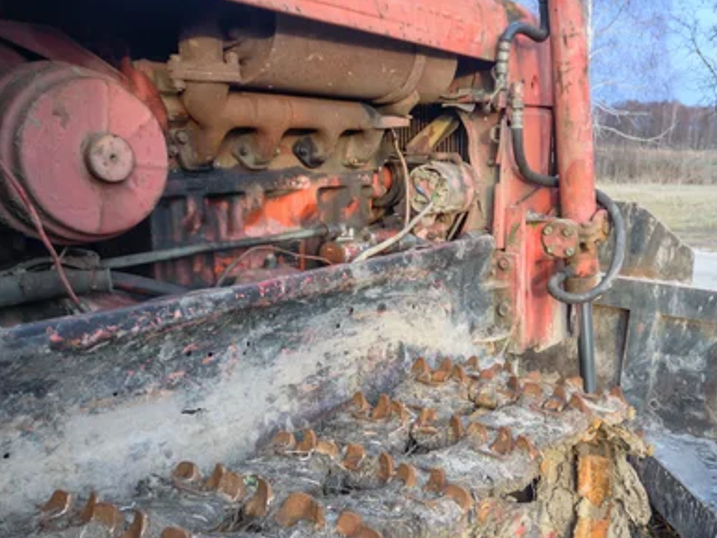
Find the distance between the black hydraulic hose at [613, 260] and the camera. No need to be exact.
2.2 metres
